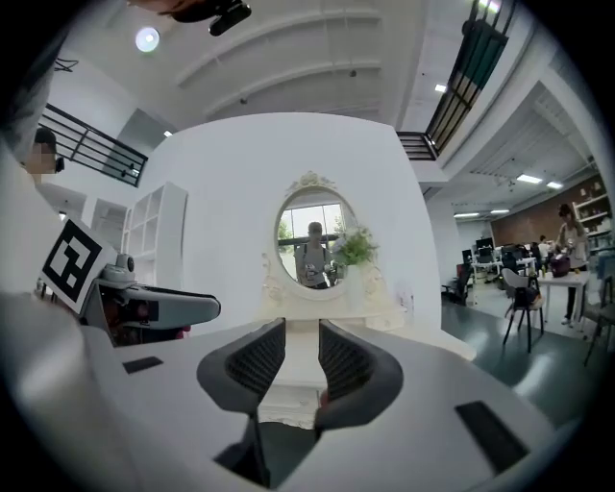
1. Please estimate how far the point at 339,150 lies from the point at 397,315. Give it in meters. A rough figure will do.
Roughly 1.00 m in a straight line.
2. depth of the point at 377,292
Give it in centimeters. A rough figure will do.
66 cm or so.
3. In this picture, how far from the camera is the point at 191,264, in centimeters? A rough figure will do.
Roughly 97 cm from the viewpoint.
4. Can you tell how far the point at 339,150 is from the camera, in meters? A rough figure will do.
0.83 m from the camera.
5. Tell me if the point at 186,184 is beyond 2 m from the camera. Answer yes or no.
No
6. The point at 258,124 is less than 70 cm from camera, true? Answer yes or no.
No
